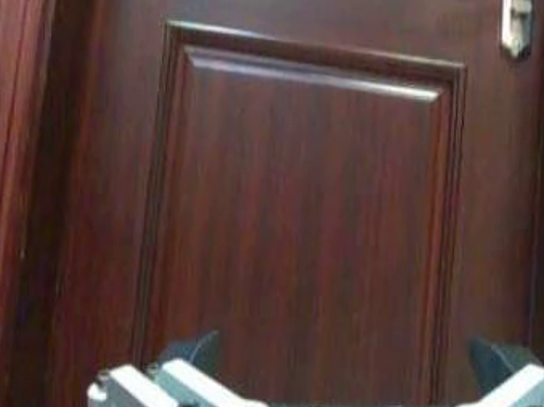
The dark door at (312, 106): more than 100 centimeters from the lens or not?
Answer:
no
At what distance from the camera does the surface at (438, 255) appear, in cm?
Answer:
72.3
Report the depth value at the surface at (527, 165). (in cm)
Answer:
71.5
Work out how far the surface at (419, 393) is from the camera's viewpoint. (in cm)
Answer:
71.3
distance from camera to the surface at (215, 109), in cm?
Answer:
76.3
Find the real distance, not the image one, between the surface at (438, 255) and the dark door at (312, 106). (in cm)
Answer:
24.3
